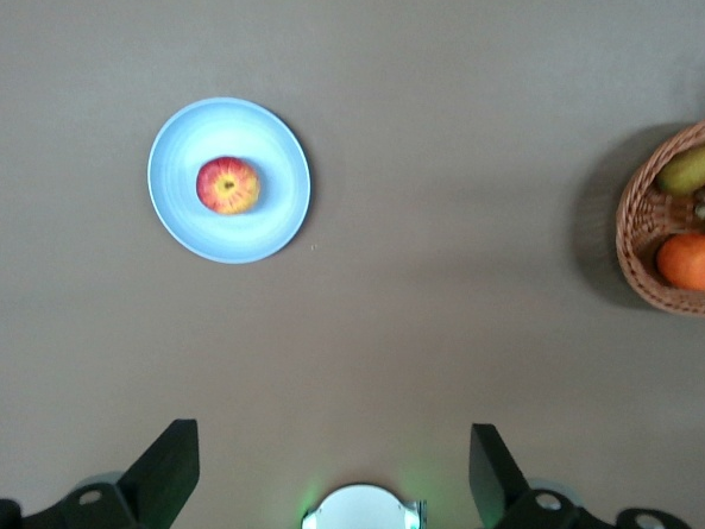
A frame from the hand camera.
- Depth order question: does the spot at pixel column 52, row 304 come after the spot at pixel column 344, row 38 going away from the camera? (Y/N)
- Y
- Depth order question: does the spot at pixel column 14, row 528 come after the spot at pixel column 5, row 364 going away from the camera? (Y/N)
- N
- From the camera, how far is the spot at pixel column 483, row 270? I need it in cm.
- 62.1 centimeters
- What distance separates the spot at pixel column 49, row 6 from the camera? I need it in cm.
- 53.9 centimeters
